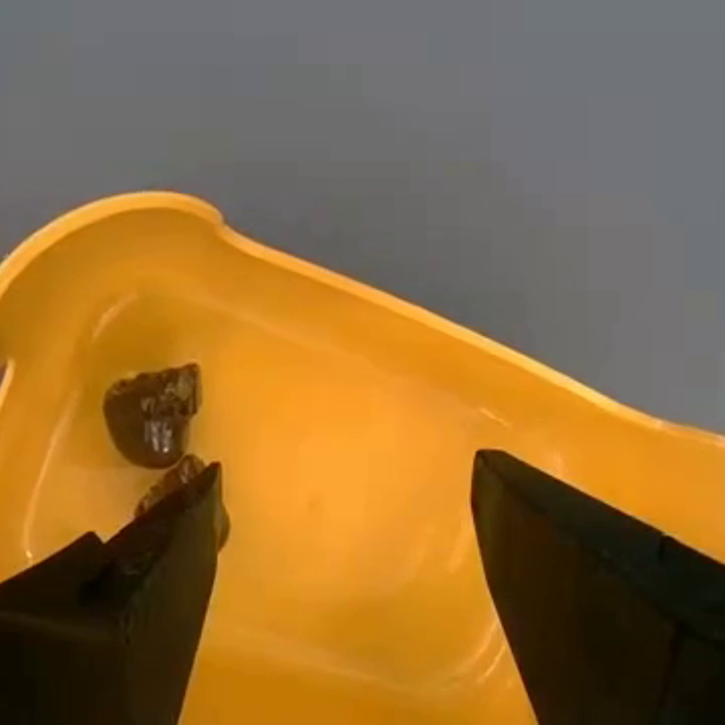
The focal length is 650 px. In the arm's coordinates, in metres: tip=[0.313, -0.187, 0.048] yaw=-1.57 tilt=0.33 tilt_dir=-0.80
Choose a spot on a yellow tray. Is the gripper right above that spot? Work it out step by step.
Yellow tray: pixel (361, 393)
Where the gripper would land: (263, 424)
Error right in the image ≈ 0.025 m
Error up in the image ≈ 0.007 m
Image right, in the arm's axes = (cos(yaw), sin(yaw)) = (cos(-1.57), sin(-1.57)) = (0.001, -1.000)
Image up, in the arm's axes = (-sin(yaw), cos(yaw)) = (1.000, 0.001)
Move = error right × image right + error up × image up = 0.025 × (0.001, -1.000) + 0.007 × (1.000, 0.001) = (0.007, -0.025) m
Target = tip + move = (0.313, -0.187) + (0.007, -0.025) = (0.320, -0.212) m
Length of the move = √(0.007² + (-0.025)²) = 0.026 m
Lined up (within 0.02 m)? 0.026 ≥ 0.02, so no
